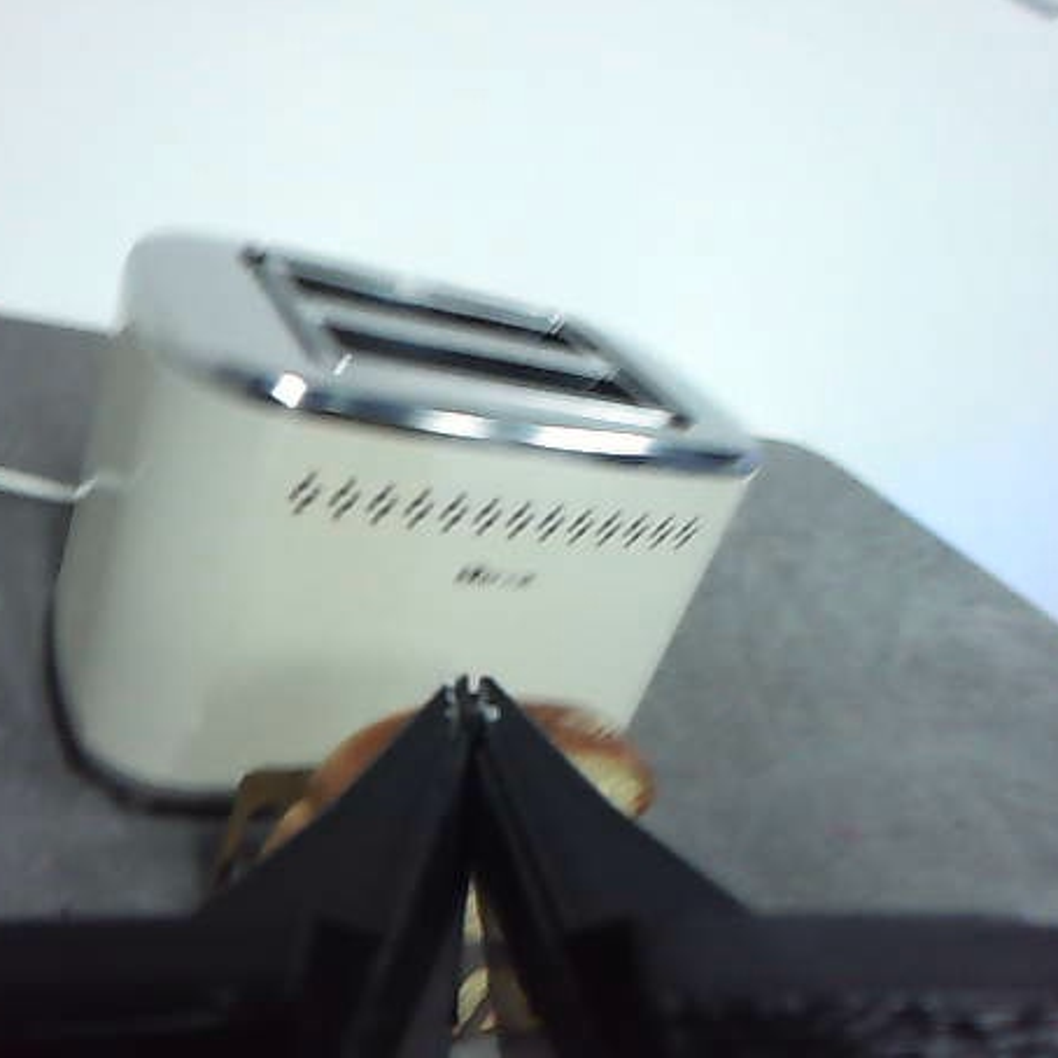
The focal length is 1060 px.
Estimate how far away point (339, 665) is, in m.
0.374
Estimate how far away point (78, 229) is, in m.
0.756
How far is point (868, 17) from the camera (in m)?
0.937
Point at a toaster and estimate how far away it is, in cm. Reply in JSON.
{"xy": [376, 485], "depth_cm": 34.1}
